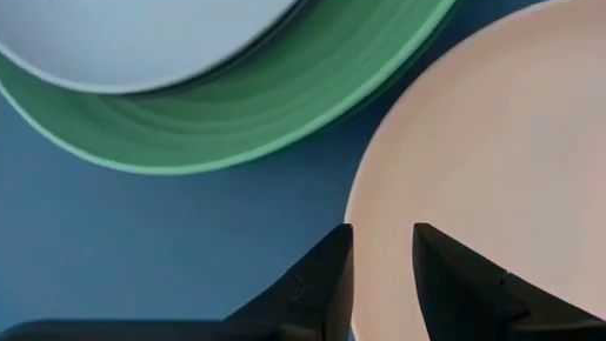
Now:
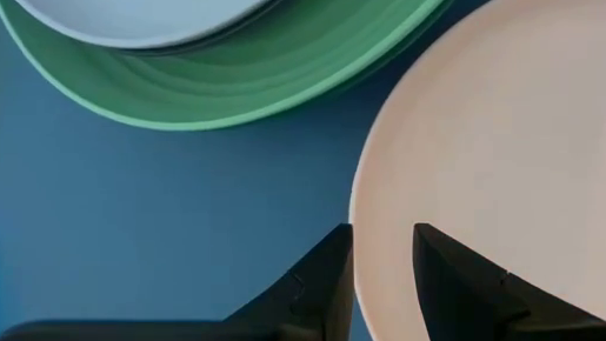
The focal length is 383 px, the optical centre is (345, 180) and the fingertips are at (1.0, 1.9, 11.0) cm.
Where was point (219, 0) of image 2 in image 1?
[212, 38]
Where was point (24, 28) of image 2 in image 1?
[12, 81]
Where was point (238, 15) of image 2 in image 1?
[235, 51]
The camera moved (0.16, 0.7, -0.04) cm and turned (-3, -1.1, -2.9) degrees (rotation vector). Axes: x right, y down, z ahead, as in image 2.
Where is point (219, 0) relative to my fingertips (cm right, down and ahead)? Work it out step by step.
In image 1: (212, 38)
Lens distortion: small
Corrected for the turn = (212, 38) rotated by (3, 1.1, 2.9) degrees = (225, 9)
Disparity in y = 9 - 0 = 9 px, too small to triangulate
Depth ≈ 16.2 cm
Right of the camera = (x - centre x) · depth / focal length = (219 - 345) · 16.2 / 383 = -5.3 cm
Down from the camera = (y - centre y) · depth / focal length = (0 - 180) · 16.2 / 383 = -7.6 cm
Offset = (right, down, depth) - fingertips = (-5.3, -7.6, 16.2) - (1.0, 1.9, 11.0) = (-6.3, -9.5, 5.2) cm
Between the fingers? no
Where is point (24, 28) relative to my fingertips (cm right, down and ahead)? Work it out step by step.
In image 1: (12, 81)
Lens distortion: small
Corrected for the turn = (12, 81) rotated by (3, 1.1, 2.9) degrees = (25, 44)
Disparity in y = 44 - 28 = 16 px
Pixels from centre = 44 - 180 = -136 px
Depth = (focal length · move down - pixels from centre · move ahead) / disparity = (383 · 0.7 - (-136) · (-0.04)) / 16 = (268.1 - 5.44) / 16 = 262.66 / 16 = 16.4 cm
Right of the camera ≈ -14.0 cm
Down from the camera ≈ -6.6 cm
Offset = (right, down, depth) - fingertips = (-14.0, -6.6, 16.4) - (1.0, 1.9, 11.0) = (-15.0, -8.5, 5.4) cm
Between the fingers? no
